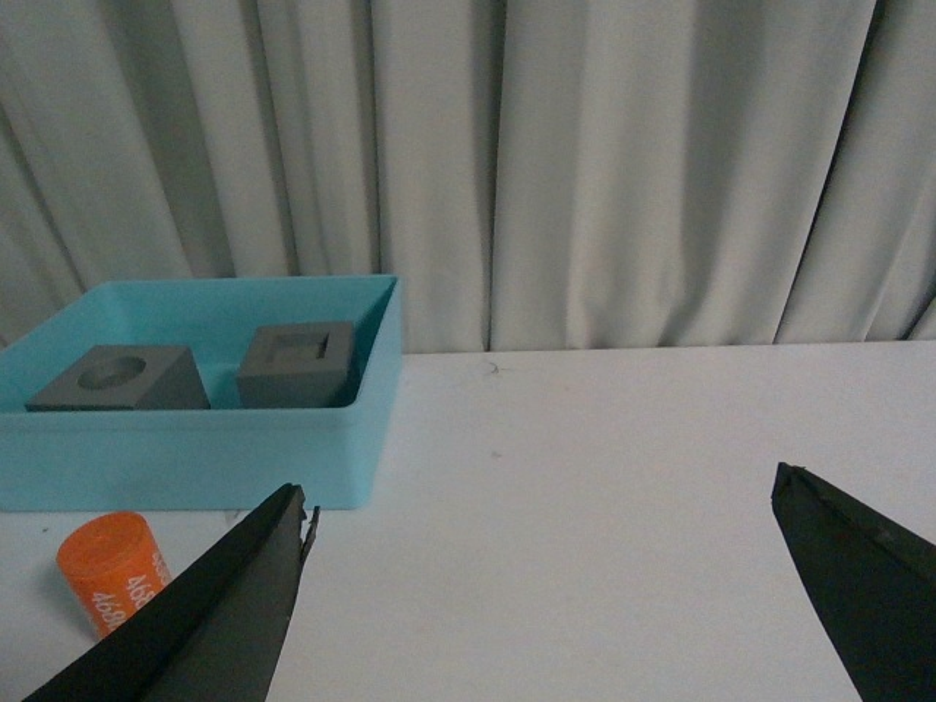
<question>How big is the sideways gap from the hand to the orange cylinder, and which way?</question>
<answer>Left by 21.3 cm</answer>
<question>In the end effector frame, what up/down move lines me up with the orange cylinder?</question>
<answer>Down by 19.8 cm</answer>
